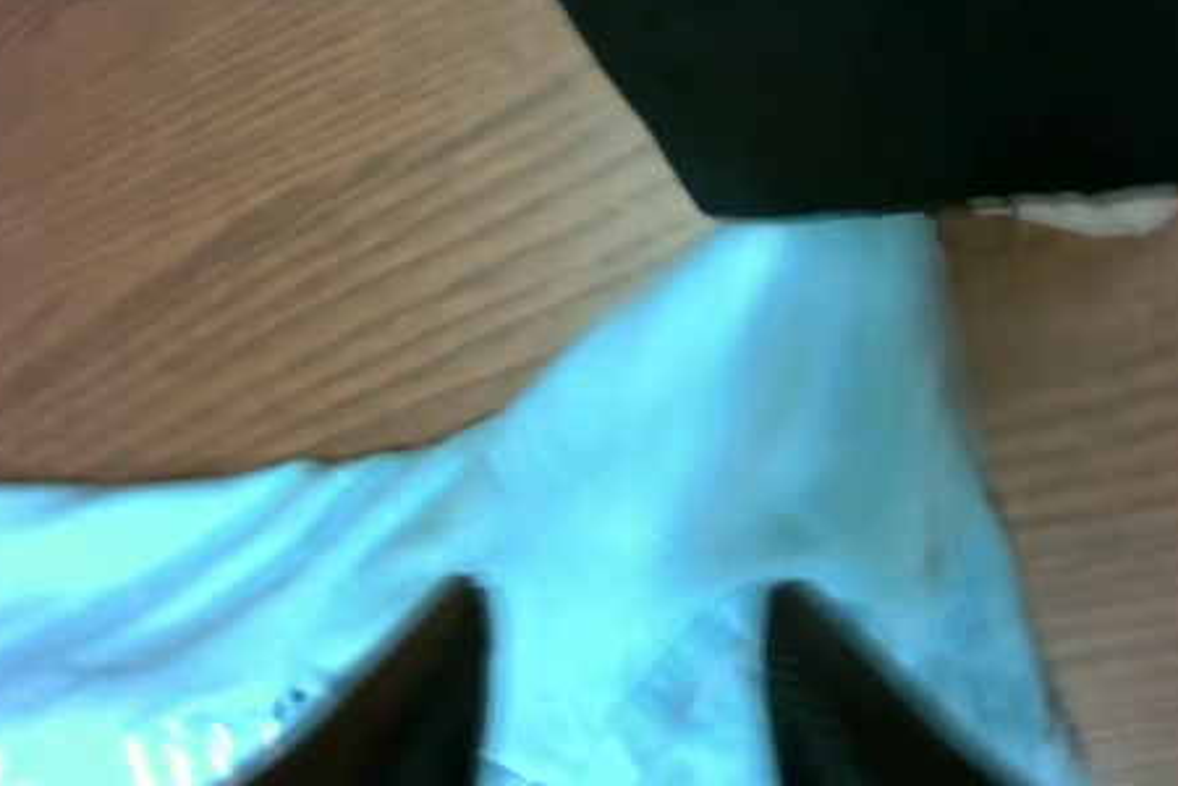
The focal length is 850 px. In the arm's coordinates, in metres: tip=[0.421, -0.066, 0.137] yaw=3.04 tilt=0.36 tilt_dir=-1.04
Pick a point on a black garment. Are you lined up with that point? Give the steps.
Black garment: at (907, 24)
Spot straight below the gripper: (738, 369)
Error right in the image ≈ 0.029 m
Error up in the image ≈ 0.067 m
Image right, in the arm's axes = (cos(yaw), sin(yaw)) = (cos(3.04), sin(3.04)) = (-0.995, 0.101)
Image up, in the arm's axes = (-sin(yaw), cos(yaw)) = (-0.101, -0.995)
Move = error right × image right + error up × image up = 0.029 × (-0.995, 0.101) + 0.067 × (-0.101, -0.995) = (-0.036, -0.064) m
Goal = tip + move = (0.421, -0.066) + (-0.036, -0.064) = (0.385, -0.130) m
Distance to move = √((-0.036)² + (-0.064)²) = 0.073 m
Lined up (within 0.02 m)? 0.073 ≥ 0.02, so no
